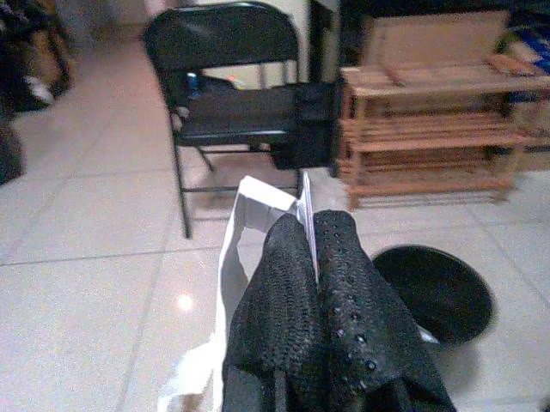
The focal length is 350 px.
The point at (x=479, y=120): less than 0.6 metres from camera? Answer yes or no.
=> no
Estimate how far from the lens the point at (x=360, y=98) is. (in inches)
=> Somewhere near 37.7 inches.
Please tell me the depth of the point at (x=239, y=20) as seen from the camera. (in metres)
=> The camera is 0.832 metres from the point at (x=239, y=20).
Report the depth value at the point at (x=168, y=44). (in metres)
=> It's about 0.874 metres away.
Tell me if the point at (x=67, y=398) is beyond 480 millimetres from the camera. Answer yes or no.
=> yes
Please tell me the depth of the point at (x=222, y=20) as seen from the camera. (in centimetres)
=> It's about 83.3 centimetres away.
